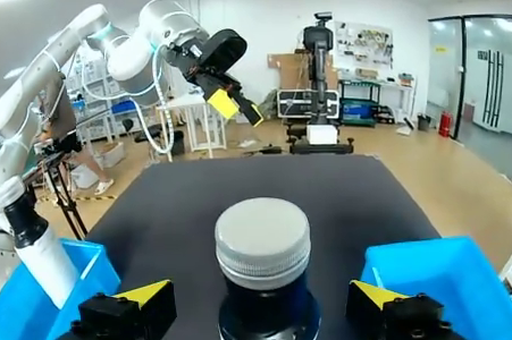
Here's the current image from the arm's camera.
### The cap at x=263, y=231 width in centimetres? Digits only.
3.8

